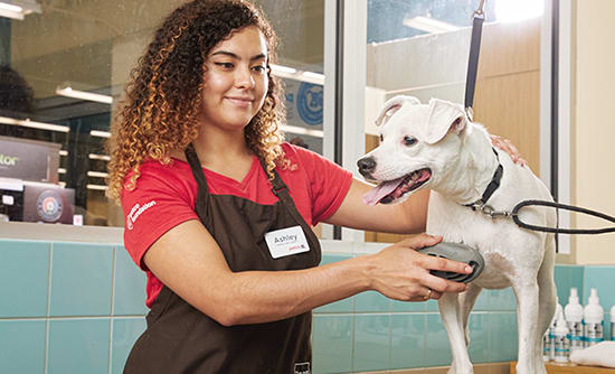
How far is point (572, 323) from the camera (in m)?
2.695
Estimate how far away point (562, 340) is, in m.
2.631
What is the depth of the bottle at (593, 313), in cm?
268.2
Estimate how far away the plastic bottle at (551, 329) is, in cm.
267.8
